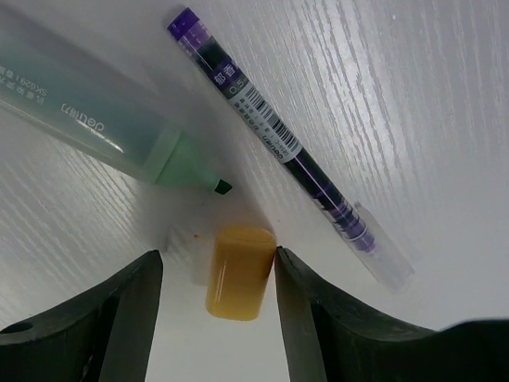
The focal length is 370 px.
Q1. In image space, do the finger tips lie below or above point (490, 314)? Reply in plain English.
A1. The finger tips appear above point (490, 314) in the shot.

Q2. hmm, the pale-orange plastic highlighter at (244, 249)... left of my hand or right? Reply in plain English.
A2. For the pale-orange plastic highlighter at (244, 249), it's right.

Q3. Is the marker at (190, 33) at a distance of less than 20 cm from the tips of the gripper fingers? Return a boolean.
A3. true

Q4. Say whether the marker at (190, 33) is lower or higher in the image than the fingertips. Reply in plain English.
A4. In the image, the marker at (190, 33) appears higher than the fingertips.

